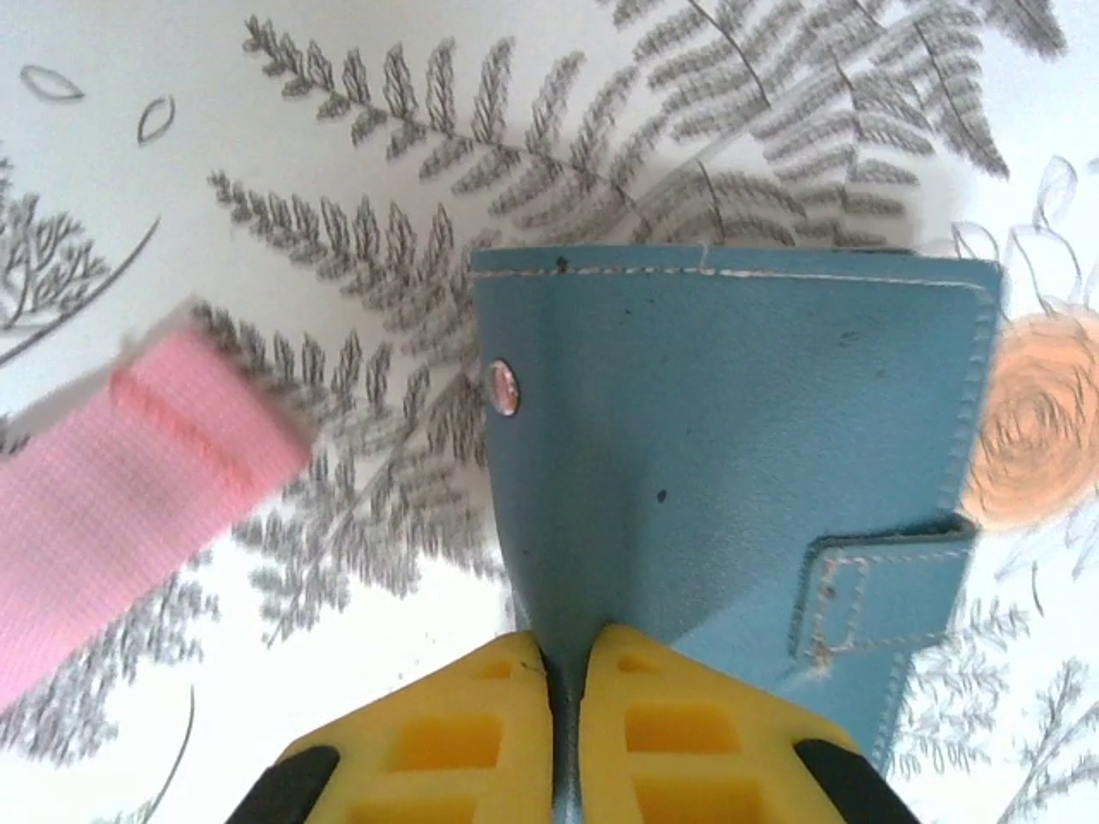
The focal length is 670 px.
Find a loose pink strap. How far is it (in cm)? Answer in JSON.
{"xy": [121, 490], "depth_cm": 9.7}
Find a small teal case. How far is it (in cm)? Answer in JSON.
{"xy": [723, 447], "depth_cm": 9.3}
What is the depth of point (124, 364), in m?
0.094
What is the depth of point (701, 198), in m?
0.101
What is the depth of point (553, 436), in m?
0.084
